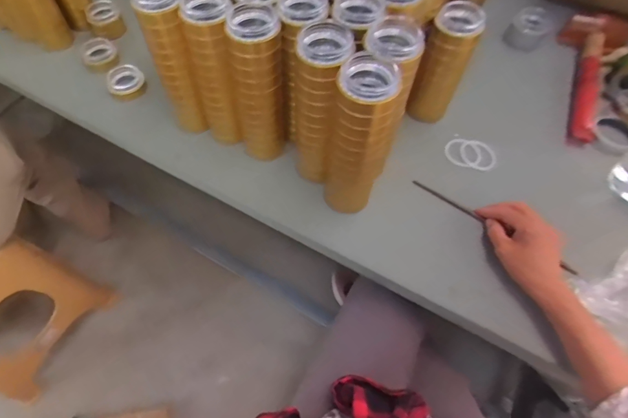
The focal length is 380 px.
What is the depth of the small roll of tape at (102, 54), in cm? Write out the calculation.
Edge pixels: (82, 54), (118, 54)
Real size ≈ 7.4 cm
Apparent size = 118 - 82 = 36 px
Depth = focal length × real size / apparent size = 380 × 7.4 / 36 = 78.1 cm
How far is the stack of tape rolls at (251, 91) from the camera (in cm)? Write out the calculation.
Edge pixels: (252, 3), (258, 159)
Real size ≈ 22.9 cm
Apparent size = √((258 - 252)² + (159 - 3)²) = 156 px
Depth = focal length × real size / apparent size = 380 × 22.9 / 156 = 55.8 cm
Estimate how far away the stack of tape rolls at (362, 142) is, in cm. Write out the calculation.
Edge pixels: (370, 53), (350, 213)
Real size ≈ 20.9 cm
Apparent size = √((370 - 350)² + (213 - 53)²) = 161 px
Depth = focal length × real size / apparent size = 380 × 20.9 / 161 = 49.3 cm
